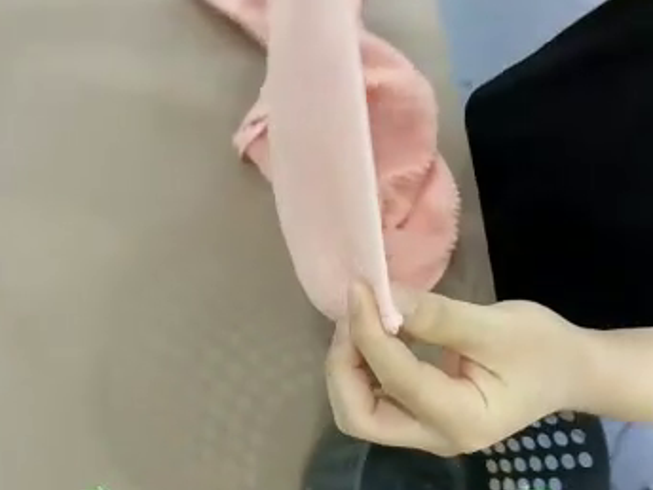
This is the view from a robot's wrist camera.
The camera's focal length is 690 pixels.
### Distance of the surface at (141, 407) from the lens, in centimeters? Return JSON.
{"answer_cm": 59.7}

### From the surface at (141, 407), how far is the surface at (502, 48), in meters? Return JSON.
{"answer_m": 1.869}

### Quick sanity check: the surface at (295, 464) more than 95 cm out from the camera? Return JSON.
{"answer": false}

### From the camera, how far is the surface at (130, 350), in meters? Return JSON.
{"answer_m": 0.608}

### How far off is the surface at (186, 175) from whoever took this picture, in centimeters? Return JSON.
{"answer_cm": 67.9}

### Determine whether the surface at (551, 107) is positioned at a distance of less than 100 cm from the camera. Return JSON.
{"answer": true}

